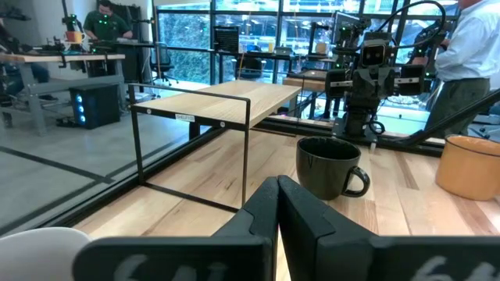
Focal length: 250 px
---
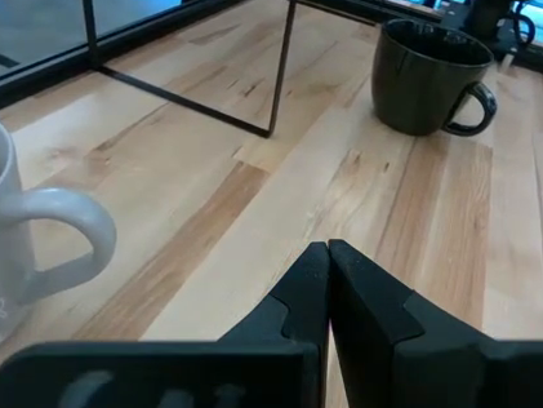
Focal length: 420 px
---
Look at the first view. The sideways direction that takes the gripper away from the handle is left.
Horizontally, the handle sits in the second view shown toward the right.
